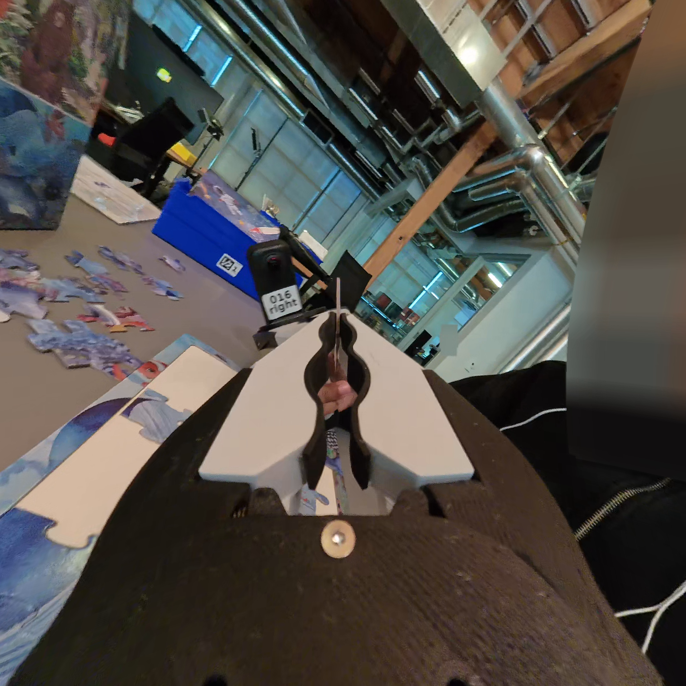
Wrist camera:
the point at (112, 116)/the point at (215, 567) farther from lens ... the point at (112, 116)
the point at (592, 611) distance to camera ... 45 mm
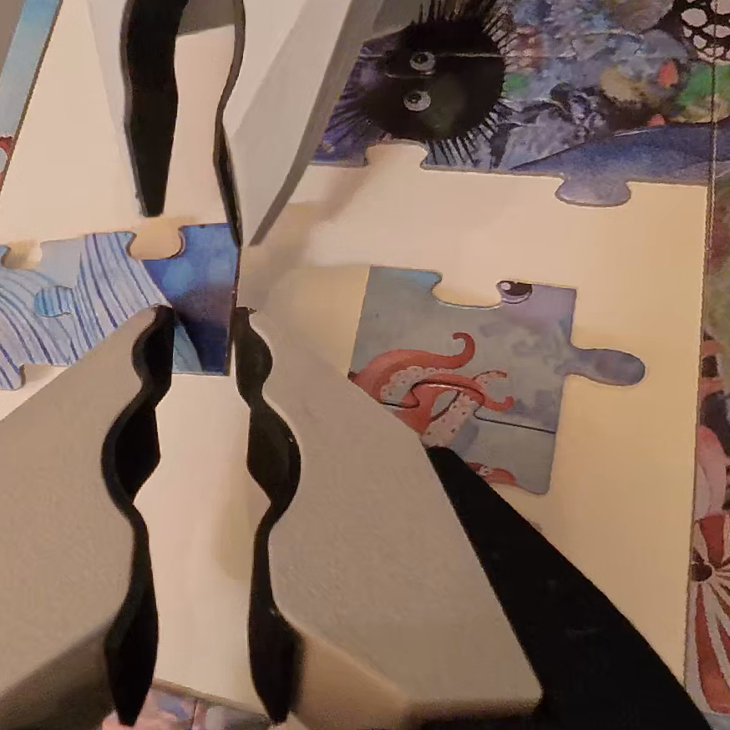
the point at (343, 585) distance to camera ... 76 mm
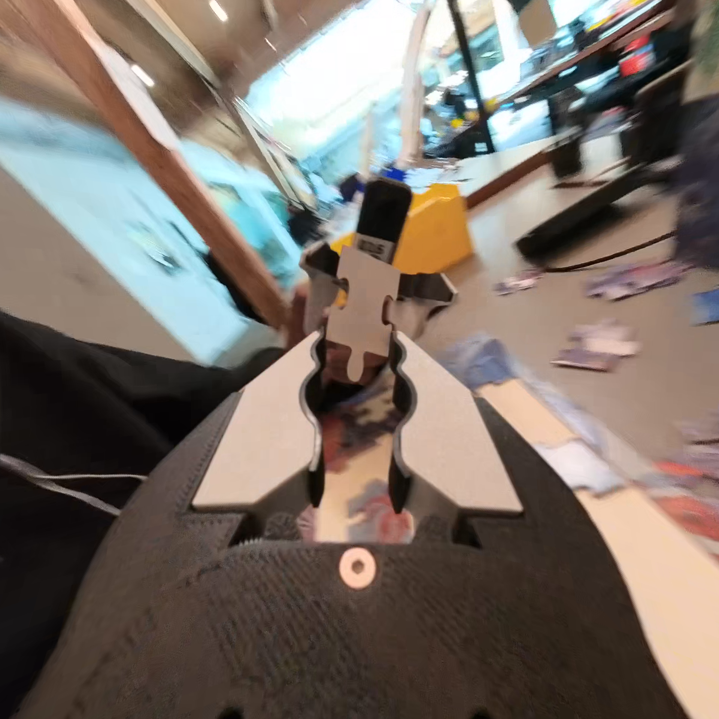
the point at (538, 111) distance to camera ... 4207 mm
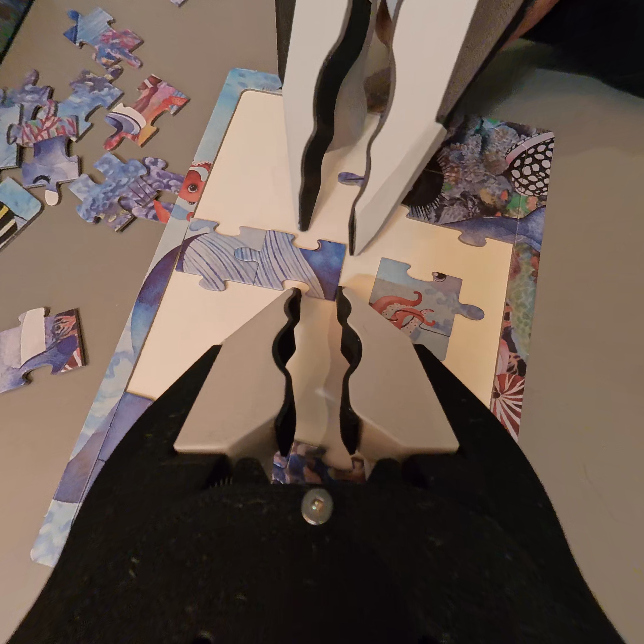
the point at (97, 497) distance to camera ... 55 mm
